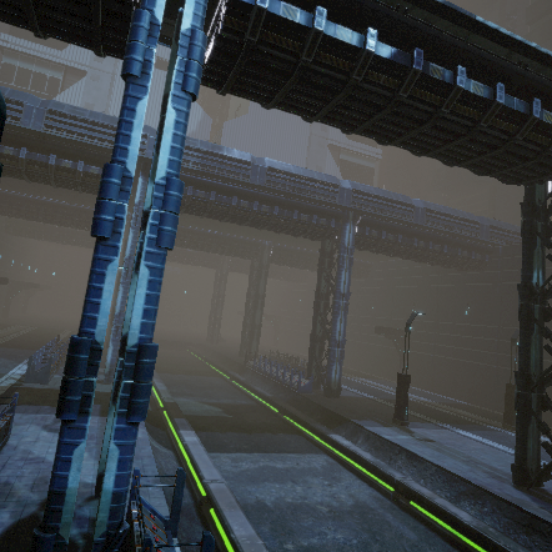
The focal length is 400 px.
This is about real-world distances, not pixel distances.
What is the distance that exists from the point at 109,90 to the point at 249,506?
1848 inches

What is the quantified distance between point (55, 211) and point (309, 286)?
116 feet

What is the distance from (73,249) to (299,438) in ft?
212

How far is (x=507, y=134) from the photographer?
37.6 feet

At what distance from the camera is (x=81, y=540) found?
289 inches

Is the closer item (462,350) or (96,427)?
(96,427)

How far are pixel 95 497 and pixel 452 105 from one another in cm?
1261

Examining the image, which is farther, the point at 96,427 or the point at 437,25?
the point at 96,427

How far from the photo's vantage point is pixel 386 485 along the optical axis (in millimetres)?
14668

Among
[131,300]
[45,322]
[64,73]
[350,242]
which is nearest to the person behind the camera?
[131,300]

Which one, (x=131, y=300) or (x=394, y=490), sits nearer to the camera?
(x=131, y=300)

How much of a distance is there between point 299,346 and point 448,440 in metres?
40.2

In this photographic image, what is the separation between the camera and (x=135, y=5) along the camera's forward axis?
8626 mm

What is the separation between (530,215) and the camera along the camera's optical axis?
1463 centimetres

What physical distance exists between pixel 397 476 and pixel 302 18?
558 inches

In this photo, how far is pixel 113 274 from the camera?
6.70 m

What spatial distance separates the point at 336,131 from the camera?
5617 centimetres

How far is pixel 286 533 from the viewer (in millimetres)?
10824

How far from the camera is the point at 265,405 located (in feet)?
81.6

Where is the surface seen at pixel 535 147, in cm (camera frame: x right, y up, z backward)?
(754, 377, -1193)

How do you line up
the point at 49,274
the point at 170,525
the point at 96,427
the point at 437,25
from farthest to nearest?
the point at 49,274 → the point at 96,427 → the point at 437,25 → the point at 170,525

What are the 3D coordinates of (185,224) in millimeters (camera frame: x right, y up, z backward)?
(-8566, 4921, -36851)

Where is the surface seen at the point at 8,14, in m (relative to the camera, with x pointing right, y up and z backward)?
(-5.89, 5.75, -8.23)
